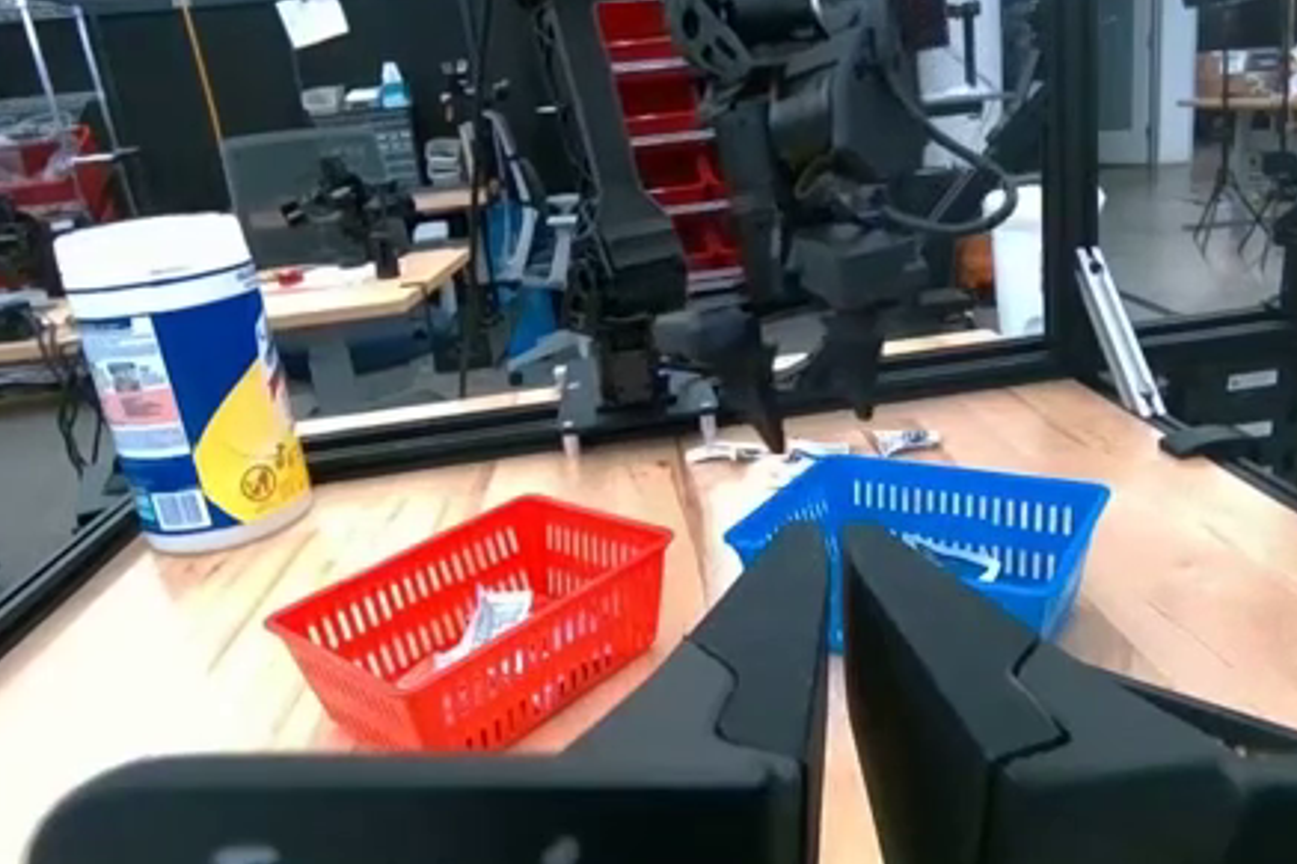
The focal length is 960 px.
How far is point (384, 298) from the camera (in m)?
1.755
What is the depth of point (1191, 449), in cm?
61.4
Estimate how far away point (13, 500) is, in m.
2.765
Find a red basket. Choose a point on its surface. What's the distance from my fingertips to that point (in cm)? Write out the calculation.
Where the fingertips would meet: at (839, 572), depth ≈ 11.0 cm
Red basket: at (363, 630), depth ≈ 43.8 cm
Forward = object depth - fingertip depth = 43.8 - 11.0 = 32.8 cm
Right of the fingertips ≈ -18.7 cm
Down from the fingertips ≈ 8.5 cm
Total distance = √(forward² + right² + down²) = √(32.8² + (-18.7)² + 8.5²) = 38.7 cm
